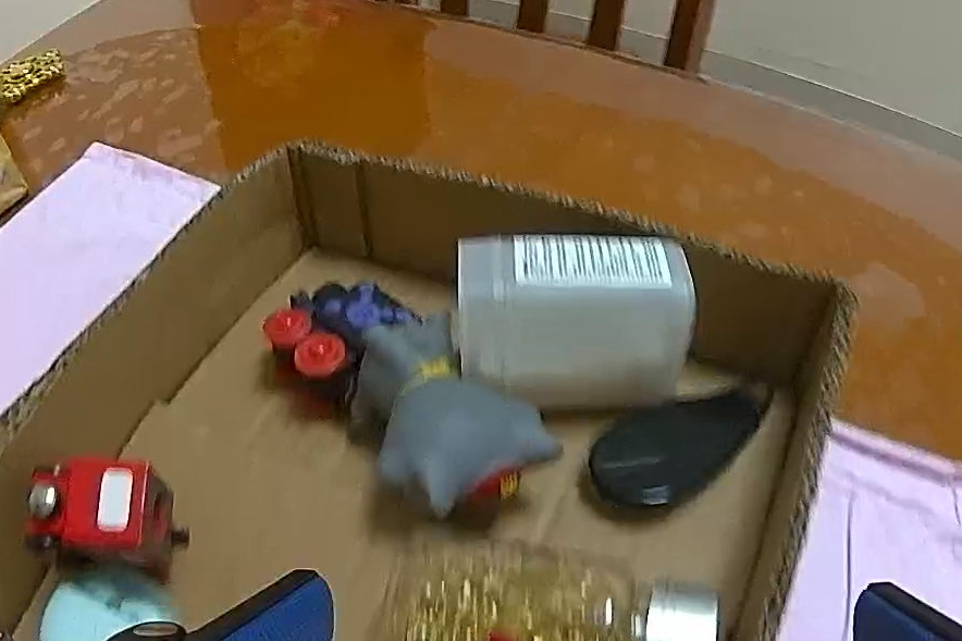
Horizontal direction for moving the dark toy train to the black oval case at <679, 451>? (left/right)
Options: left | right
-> right
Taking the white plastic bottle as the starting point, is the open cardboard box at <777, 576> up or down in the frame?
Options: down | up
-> down
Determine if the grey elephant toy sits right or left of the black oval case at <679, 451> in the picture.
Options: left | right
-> left
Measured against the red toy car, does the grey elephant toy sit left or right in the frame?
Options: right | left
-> right
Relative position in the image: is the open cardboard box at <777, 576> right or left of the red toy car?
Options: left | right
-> right
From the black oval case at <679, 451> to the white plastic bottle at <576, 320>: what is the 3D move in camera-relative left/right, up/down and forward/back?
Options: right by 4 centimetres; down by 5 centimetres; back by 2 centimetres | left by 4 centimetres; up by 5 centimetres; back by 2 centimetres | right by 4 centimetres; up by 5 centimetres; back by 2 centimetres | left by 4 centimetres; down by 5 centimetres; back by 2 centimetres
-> left by 4 centimetres; up by 5 centimetres; back by 2 centimetres
